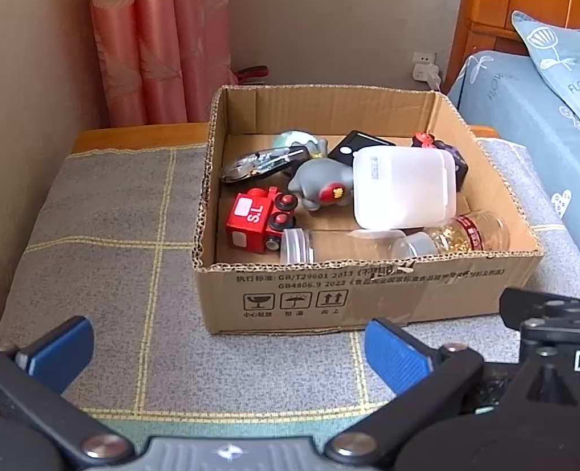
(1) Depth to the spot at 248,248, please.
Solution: 328 millimeters
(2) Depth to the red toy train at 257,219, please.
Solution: 320 millimeters
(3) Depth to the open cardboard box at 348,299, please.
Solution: 279 millimeters
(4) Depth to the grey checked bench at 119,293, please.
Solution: 316 millimeters
